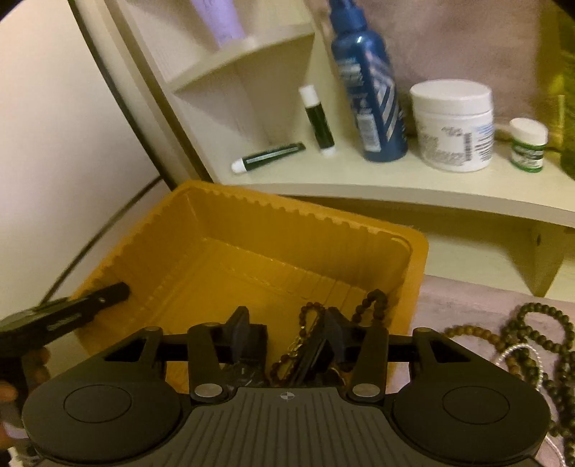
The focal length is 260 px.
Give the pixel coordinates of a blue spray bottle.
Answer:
(370, 90)

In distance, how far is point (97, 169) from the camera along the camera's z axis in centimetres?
34.5

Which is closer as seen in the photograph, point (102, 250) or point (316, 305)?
point (316, 305)

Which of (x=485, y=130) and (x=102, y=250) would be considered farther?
(x=102, y=250)

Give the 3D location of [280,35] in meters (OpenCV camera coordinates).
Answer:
(-0.003, -0.167, 0.162)

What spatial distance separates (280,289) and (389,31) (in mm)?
251

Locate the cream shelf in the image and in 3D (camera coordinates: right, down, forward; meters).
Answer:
(395, 187), at (0.079, -0.043, 0.177)

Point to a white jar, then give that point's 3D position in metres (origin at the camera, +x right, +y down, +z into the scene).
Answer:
(452, 122), at (0.109, -0.081, 0.135)

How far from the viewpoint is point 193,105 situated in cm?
24.0

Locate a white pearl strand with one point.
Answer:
(539,362)

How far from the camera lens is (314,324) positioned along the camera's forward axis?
0.716ft

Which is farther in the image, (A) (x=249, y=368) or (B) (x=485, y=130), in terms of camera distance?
(A) (x=249, y=368)

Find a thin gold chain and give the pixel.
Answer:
(295, 346)

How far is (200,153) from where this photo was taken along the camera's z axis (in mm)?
268

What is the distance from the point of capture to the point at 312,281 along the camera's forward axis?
256mm

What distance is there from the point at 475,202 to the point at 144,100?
0.438 meters

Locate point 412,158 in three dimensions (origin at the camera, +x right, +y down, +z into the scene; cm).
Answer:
(10.3, -7.3, 19.2)

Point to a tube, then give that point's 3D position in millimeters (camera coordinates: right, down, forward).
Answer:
(269, 156), at (-16, -99, 280)

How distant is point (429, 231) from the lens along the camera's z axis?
260 mm

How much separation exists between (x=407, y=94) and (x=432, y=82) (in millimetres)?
26

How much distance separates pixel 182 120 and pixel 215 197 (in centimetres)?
9.1

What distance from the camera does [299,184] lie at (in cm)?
23.1

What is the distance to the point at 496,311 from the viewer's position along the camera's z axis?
165 mm
